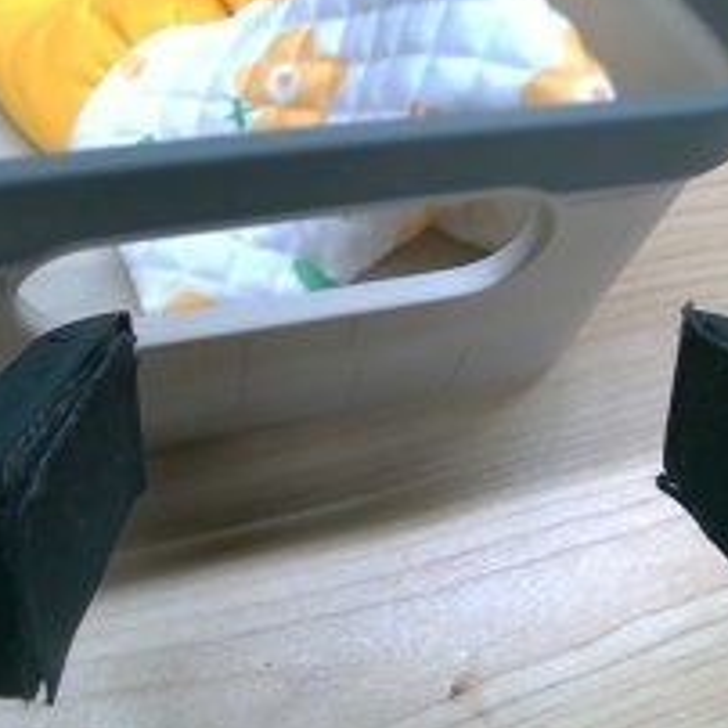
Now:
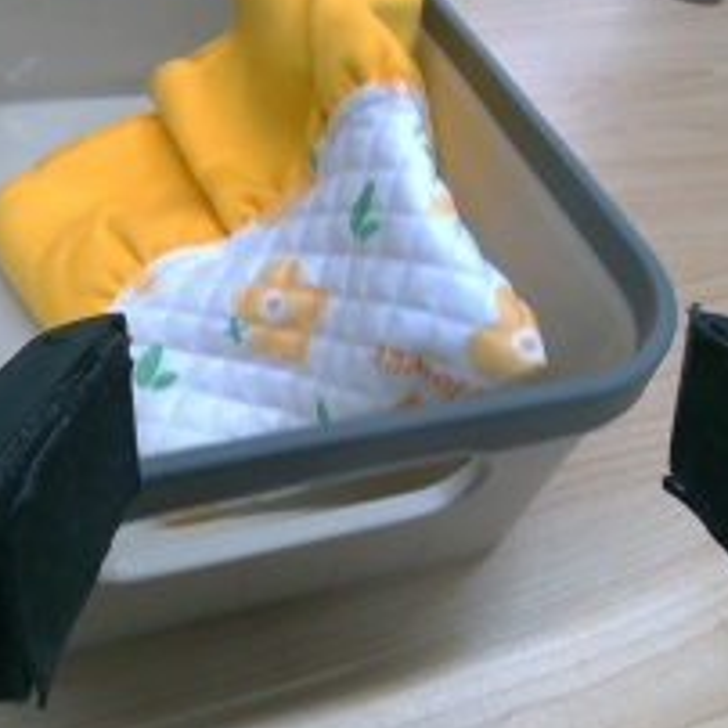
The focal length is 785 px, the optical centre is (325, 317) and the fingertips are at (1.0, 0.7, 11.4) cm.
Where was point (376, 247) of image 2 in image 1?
out of view
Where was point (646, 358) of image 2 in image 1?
out of view
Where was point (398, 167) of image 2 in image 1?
out of view
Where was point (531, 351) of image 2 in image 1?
[601, 98]
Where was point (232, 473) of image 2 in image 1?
[220, 181]
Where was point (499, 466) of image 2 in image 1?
[565, 221]
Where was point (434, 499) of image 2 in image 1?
[481, 276]
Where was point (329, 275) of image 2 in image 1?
[351, 39]
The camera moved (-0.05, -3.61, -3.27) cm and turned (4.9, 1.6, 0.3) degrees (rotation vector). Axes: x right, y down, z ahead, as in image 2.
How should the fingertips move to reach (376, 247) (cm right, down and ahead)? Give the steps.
Match in image 1: out of view, so can't triangulate
Depth ≈ 20.1 cm
Right of the camera = (x − centre x) × depth ÷ focal length = (376 − 325) × 20.1 ÷ 785 = 1.3 cm
Down from the camera = (y − centre y) × depth ÷ focal length = (247 − 317) × 20.1 ÷ 785 = -1.8 cm
From the fingertips = (right, down, depth) − fingertips = (1.3, -1.8, 20.1) − (1.0, 0.7, 11.4) = (0.3, -2.5, 8.7) cm
Is that point where the fingertips would close? no
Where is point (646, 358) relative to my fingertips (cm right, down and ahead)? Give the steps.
Match in image 1: out of view, so can't triangulate
Depth ≈ 16.2 cm
Right of the camera = (x − centre x) × depth ÷ focal length = (646 − 325) × 16.2 ÷ 785 = 6.6 cm
Down from the camera = (y − centre y) × depth ÷ focal length = (358 − 317) × 16.2 ÷ 785 = 0.8 cm
From the fingertips = (right, down, depth) − fingertips = (6.6, 0.8, 16.2) − (1.0, 0.7, 11.4) = (5.6, 0.1, 4.8) cm
Is that point where the fingertips would close? no
